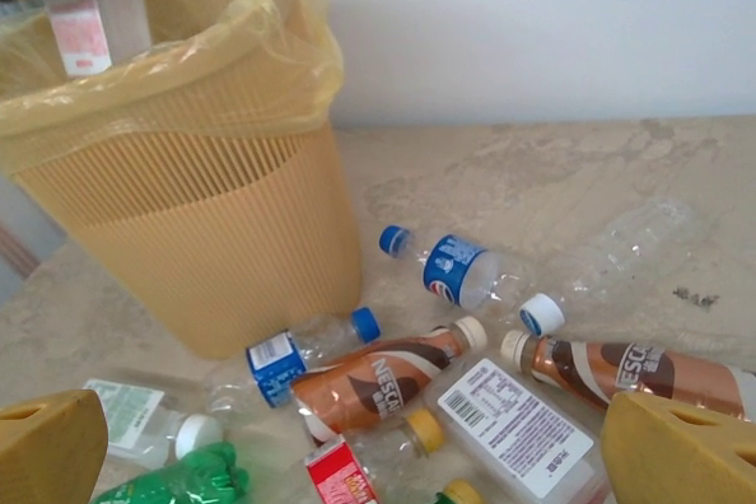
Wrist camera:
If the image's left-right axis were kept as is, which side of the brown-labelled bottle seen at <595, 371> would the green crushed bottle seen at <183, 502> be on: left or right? left
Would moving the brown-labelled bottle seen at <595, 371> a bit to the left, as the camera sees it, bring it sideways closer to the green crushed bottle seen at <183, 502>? yes
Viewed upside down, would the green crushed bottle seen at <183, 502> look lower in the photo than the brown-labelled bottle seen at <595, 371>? no
